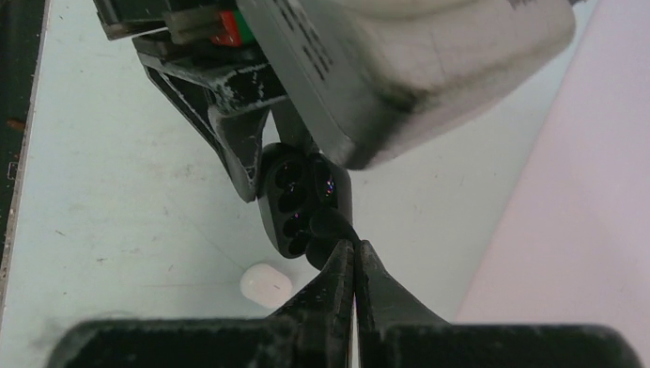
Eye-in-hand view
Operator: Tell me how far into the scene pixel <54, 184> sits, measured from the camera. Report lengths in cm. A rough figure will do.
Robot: 30
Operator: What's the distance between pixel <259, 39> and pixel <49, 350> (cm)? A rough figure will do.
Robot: 38
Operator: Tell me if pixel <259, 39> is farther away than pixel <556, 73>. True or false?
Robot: False
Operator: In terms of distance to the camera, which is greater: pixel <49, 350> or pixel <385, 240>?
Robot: pixel <385, 240>
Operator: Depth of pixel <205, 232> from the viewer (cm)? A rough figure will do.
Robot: 38
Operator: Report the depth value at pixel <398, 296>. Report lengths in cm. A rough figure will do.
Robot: 9
